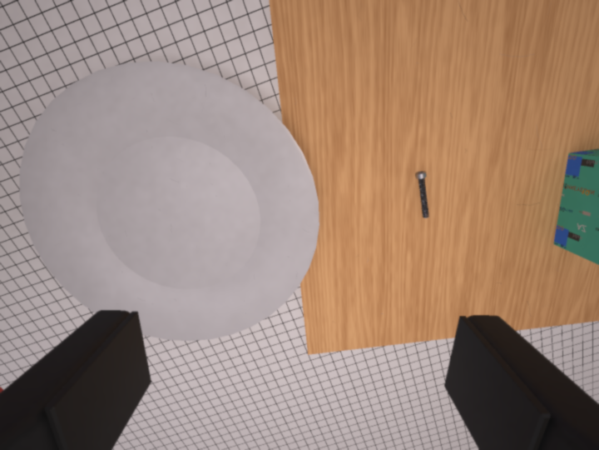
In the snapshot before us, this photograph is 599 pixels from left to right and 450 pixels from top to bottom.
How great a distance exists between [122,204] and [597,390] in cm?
58.4

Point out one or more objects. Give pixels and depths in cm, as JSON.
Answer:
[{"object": "plate", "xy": [169, 200], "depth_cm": 25.6}, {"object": "bolt", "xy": [423, 192], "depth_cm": 26.2}]

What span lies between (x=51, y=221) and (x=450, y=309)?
1.273ft

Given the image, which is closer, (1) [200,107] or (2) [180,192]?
(1) [200,107]

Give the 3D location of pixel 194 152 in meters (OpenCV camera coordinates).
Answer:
(-0.087, -0.060, 0.244)

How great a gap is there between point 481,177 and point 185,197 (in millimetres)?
266

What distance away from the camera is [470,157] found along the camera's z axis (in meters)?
0.26

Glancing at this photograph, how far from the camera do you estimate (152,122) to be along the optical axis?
0.757 ft

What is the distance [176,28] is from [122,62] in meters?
0.05

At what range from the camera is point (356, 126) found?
247 millimetres

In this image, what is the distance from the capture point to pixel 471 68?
0.777 ft

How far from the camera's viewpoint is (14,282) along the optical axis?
0.28 metres

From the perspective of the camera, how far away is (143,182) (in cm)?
25.0

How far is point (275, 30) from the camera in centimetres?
22.1

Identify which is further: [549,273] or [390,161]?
[549,273]

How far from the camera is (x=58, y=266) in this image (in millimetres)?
260

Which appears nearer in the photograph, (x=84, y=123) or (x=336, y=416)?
(x=84, y=123)

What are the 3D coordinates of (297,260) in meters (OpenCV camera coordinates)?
(-0.002, 0.033, 0.271)
